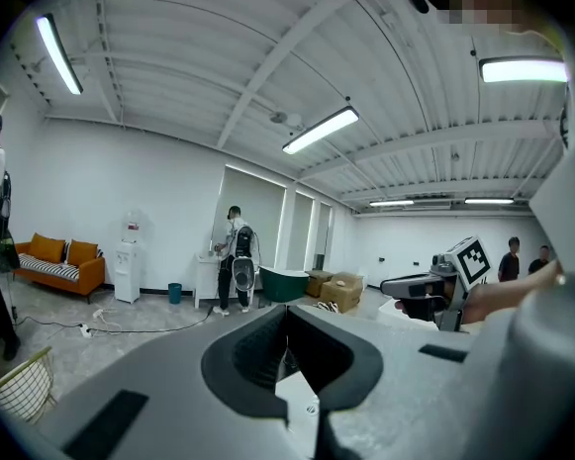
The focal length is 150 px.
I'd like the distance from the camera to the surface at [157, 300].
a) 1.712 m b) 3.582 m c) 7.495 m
a)

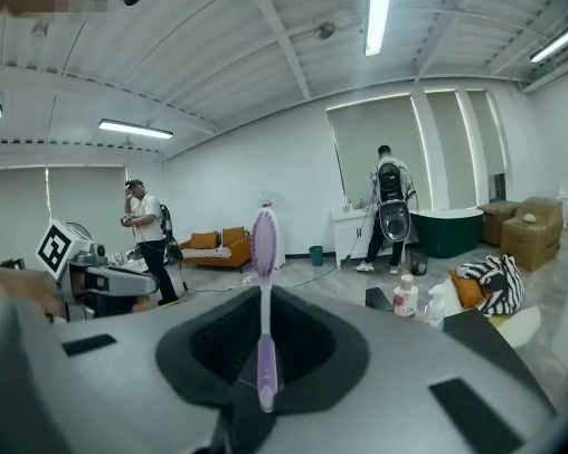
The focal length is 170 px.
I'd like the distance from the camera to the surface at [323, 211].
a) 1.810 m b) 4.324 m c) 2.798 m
c)

